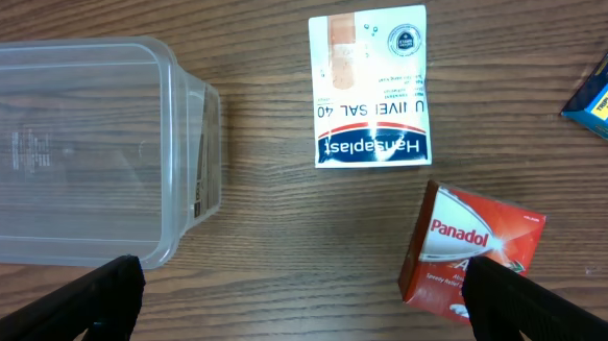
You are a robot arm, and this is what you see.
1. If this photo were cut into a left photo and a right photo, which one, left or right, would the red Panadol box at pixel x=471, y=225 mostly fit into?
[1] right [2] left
[1]
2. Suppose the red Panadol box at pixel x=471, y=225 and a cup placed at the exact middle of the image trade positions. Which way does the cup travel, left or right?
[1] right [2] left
[1]
